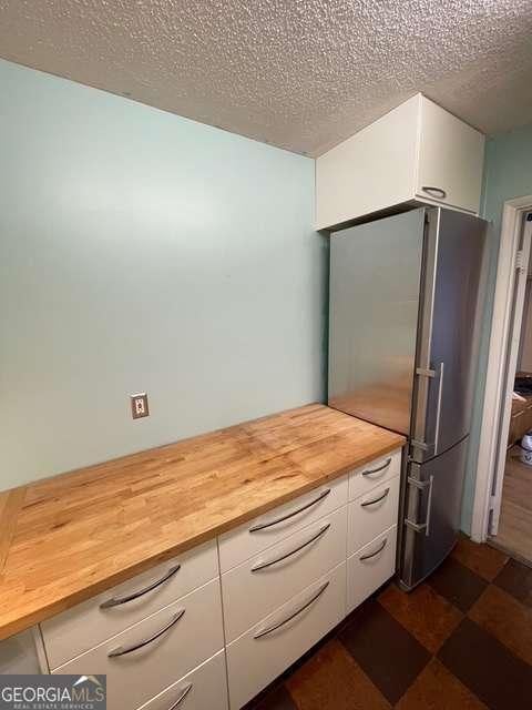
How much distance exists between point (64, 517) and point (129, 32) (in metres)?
1.48

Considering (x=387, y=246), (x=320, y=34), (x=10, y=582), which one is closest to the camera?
(x=10, y=582)

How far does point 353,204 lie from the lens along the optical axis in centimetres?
142

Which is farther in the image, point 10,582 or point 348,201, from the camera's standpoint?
point 348,201

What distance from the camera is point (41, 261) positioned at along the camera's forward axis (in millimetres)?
997

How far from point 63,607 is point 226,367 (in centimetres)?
99

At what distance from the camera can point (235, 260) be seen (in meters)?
1.41

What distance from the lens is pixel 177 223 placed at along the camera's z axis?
1.24 metres

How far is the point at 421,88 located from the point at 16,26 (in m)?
1.35

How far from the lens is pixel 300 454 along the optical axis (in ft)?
3.92

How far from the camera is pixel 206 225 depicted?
131 centimetres

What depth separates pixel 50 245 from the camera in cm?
101

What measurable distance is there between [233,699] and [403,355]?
1409 millimetres

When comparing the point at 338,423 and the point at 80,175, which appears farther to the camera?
the point at 338,423

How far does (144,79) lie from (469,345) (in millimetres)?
1774

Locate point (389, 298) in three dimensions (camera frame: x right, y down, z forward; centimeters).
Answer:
(58, -26, 133)

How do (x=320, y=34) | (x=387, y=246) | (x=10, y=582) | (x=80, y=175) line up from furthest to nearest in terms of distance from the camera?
(x=387, y=246) → (x=80, y=175) → (x=320, y=34) → (x=10, y=582)

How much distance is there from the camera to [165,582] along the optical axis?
30.0 inches

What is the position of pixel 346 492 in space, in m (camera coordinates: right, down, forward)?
(0.33, 0.55, 1.14)

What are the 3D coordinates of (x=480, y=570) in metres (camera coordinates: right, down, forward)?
(1.18, 1.19, 1.55)

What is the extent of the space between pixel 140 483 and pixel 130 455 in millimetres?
243

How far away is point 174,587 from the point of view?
777 millimetres
